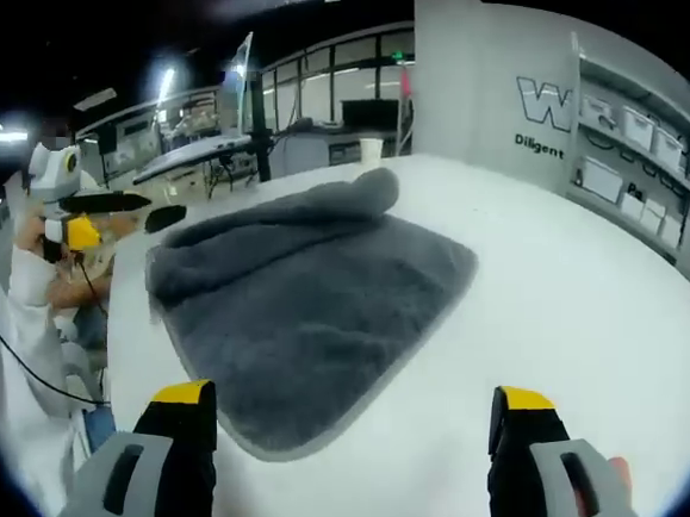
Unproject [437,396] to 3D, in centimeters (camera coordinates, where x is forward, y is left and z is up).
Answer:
(14.5, -6.4, -9.3)

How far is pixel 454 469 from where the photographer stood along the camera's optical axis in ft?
0.319

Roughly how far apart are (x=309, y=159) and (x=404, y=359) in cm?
231.9

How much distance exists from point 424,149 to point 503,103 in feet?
3.581

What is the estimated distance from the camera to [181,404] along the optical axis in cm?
6.7

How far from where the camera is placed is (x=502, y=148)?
2.000 meters

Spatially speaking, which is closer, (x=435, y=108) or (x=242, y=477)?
(x=242, y=477)

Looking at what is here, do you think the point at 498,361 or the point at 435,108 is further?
the point at 435,108

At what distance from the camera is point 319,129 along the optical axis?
2.309 m

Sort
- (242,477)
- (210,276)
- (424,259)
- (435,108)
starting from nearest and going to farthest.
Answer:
(242,477) → (210,276) → (424,259) → (435,108)

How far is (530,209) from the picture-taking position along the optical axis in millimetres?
492

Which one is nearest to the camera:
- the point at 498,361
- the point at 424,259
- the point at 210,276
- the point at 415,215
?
the point at 498,361

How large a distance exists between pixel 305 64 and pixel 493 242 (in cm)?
513.5

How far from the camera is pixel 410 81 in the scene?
211.6cm

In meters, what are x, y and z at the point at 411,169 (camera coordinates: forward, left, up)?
(0.722, -0.204, 0.275)

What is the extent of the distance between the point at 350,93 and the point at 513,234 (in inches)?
159.77

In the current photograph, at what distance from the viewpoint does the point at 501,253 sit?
1.004 ft

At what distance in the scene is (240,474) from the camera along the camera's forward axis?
0.315ft

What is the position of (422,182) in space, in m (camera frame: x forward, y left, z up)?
(0.590, -0.193, 0.191)

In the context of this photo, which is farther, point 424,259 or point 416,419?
point 424,259

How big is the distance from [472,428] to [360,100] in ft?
11.610

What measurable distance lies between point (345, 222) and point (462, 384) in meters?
0.237

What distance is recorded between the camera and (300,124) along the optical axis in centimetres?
248.5
